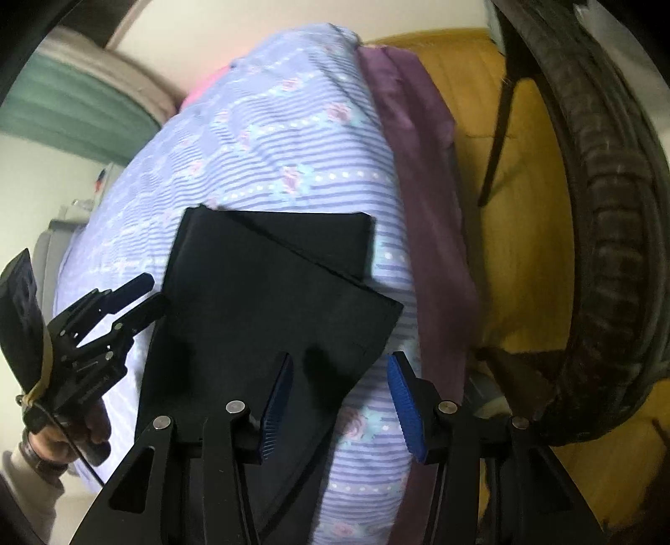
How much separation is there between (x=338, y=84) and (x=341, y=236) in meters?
0.137

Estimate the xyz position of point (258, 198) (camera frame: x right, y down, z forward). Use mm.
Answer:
(-60, -67, 179)

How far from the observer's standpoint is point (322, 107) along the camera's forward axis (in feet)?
0.533

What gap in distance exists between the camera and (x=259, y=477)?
0.488 feet

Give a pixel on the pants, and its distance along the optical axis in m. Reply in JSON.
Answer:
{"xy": [260, 302], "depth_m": 0.164}

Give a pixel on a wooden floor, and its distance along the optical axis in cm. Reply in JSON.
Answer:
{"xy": [503, 176], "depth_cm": 56.0}

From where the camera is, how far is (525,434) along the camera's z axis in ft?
0.185

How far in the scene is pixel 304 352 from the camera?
148 mm

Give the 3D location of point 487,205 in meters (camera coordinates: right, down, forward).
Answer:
(0.395, -0.218, 0.577)

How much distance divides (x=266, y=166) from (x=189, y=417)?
21.9cm

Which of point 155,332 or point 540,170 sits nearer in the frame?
point 155,332

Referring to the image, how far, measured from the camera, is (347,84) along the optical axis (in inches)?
6.56

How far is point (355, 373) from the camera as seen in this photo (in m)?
0.135

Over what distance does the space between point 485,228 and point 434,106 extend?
14.88 inches

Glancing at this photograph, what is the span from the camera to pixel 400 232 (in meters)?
0.152

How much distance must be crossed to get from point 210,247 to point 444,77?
1.040 meters

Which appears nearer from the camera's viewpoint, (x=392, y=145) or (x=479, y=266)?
(x=392, y=145)

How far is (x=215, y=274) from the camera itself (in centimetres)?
18.1

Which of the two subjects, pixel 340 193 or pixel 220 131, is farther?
pixel 220 131
